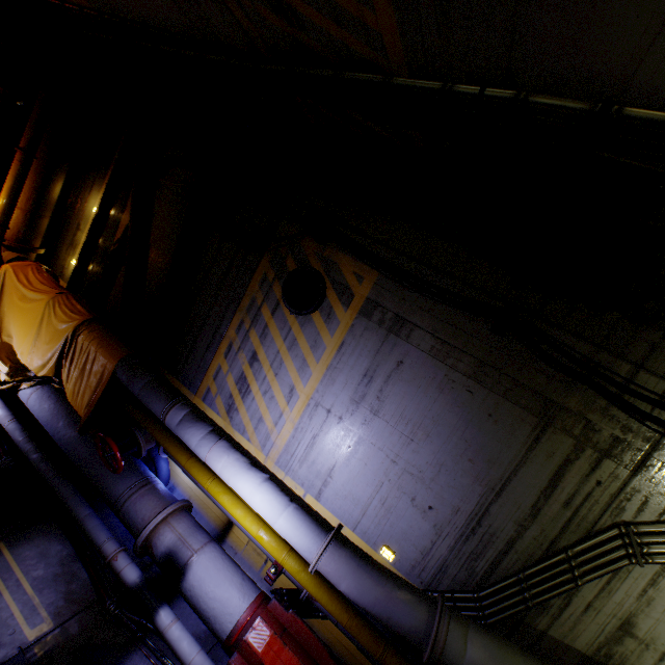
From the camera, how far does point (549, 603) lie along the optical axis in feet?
13.5

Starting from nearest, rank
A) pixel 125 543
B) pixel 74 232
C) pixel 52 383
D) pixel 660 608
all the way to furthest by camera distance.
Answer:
pixel 660 608
pixel 125 543
pixel 52 383
pixel 74 232

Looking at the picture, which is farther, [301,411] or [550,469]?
[301,411]

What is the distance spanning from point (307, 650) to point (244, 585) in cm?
115

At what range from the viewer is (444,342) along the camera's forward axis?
186 inches

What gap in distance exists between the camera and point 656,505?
378cm

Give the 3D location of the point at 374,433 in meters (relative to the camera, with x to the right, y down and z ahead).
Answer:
(0.64, 1.54, 5.05)

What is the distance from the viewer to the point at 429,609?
3.63m

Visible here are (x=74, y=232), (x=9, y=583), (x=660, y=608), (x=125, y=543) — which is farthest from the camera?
(x=74, y=232)

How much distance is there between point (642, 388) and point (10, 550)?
27.0 feet

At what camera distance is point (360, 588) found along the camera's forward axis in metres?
3.80

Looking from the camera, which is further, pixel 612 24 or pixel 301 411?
pixel 301 411

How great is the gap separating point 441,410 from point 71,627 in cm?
538

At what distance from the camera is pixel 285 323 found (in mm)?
5738

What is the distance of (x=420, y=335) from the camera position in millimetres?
4859

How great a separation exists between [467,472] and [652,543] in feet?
6.53

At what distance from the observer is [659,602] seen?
373 cm

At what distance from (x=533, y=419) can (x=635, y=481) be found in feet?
3.91

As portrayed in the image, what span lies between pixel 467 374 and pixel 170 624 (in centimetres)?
511

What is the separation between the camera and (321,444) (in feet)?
17.6

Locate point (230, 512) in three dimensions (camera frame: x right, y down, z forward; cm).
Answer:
(-145, 255, 470)

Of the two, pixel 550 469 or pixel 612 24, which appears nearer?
pixel 612 24

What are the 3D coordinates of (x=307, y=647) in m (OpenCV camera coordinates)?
(-0.34, 4.16, 4.39)
